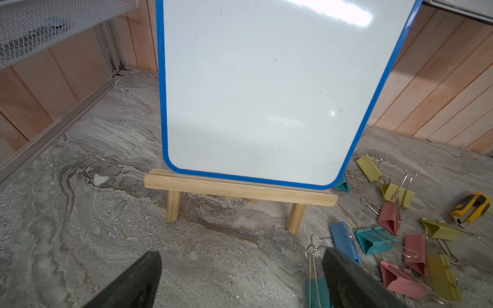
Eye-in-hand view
What depth direction, closer to the camera or farther from it, takes the blue clip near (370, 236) to the wooden easel?
Answer: closer
In the frame, are the gripper jaws left or right of the whiteboard near (274, 72)?
Answer: left
If the whiteboard near (274, 72) is the reference, is the blue clip farther from the camera or closer?
Answer: farther
Should the whiteboard near (274, 72) go down or up in the frame in order to reach the wooden easel?
Answer: down
Someone wants to drag the wooden easel to the blue clip. Do they drag it right or left in the picture?
Answer: right
